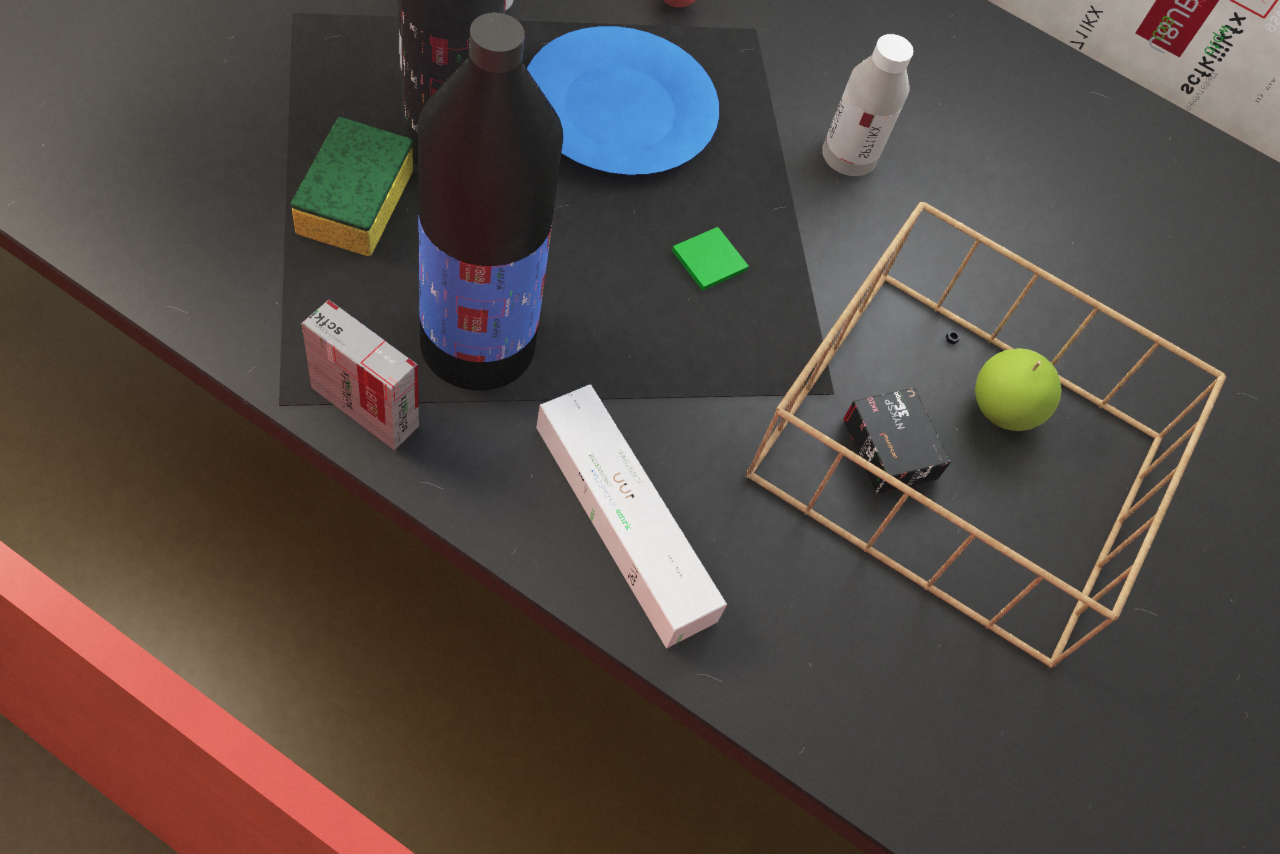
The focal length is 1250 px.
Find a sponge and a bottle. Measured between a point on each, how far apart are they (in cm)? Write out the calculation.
Sponge: pixel (353, 186), depth ≈ 96.5 cm
Bottle: pixel (869, 108), depth ≈ 103.1 cm
Difference in the image plane ≈ 41.8 cm
Depth difference = 103.1 − 96.5 = 6.6 cm
Distance = √(difference in the image plane² + depth difference²) = √(41.8² + 6.6²) = 42.3 cm
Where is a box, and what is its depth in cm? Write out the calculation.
Position in the image: (362, 374)
Opposite edges: (302, 329), (418, 417)
Size in the image = √((418 − 302)² + (417 − 329)²) = 146 px
Physical size ≈ 10.1 cm
Distance = focal length × physical size ÷ size in the image = 1250 × 10.1 ÷ 146 = 86.5 cm
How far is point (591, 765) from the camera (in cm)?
157.3
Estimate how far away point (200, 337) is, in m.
0.925
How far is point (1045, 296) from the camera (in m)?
1.065
